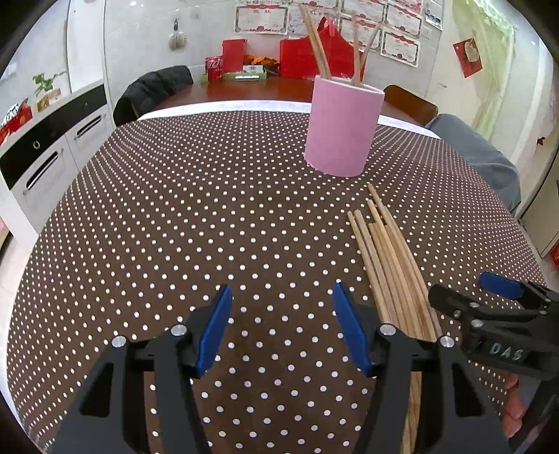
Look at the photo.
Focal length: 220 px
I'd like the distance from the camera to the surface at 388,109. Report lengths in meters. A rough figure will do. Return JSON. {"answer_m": 0.59}
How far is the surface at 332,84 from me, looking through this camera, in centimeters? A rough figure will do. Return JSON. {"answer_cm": 17}
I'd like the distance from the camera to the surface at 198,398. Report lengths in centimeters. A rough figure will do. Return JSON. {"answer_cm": 9}
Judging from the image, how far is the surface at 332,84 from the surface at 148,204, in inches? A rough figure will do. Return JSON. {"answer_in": 9}
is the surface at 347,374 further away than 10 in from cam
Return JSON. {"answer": false}
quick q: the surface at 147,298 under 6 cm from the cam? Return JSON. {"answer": false}
